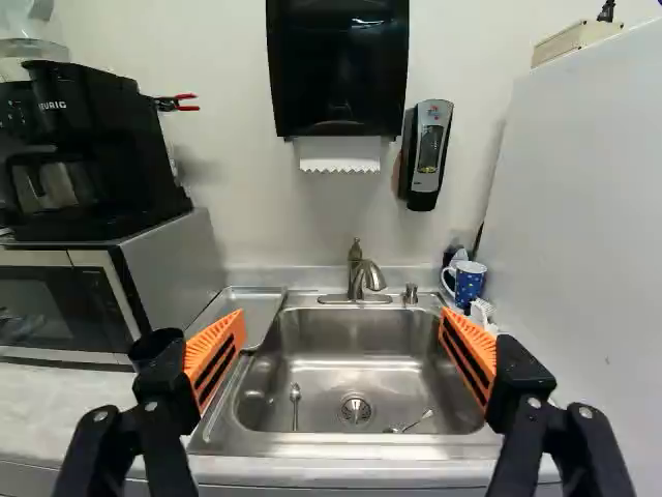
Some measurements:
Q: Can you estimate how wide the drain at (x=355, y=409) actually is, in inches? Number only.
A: 3.5
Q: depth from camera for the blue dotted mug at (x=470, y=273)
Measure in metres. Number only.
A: 0.757
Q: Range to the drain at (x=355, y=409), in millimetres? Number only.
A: 740
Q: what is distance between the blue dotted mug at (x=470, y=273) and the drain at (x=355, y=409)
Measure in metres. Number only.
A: 0.536
